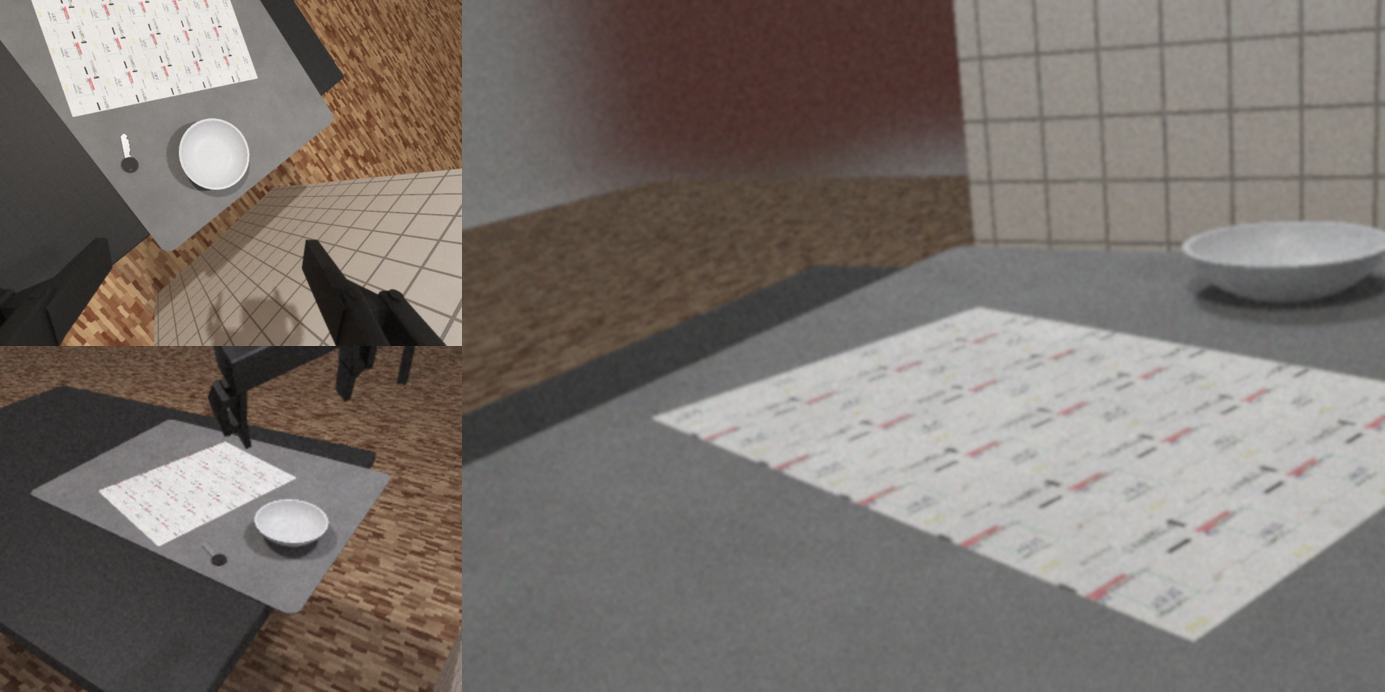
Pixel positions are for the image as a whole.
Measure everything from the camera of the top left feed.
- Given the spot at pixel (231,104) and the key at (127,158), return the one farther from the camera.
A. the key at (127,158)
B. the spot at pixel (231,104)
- B.
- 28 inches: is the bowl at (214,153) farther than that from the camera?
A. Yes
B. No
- B.
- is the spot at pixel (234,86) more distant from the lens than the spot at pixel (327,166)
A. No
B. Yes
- A.
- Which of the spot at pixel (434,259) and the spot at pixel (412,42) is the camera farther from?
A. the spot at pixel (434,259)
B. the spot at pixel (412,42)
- B.
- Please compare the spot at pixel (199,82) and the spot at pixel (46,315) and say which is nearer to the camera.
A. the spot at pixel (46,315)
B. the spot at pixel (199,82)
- A.
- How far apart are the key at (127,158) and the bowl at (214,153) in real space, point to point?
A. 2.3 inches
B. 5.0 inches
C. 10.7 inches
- B.
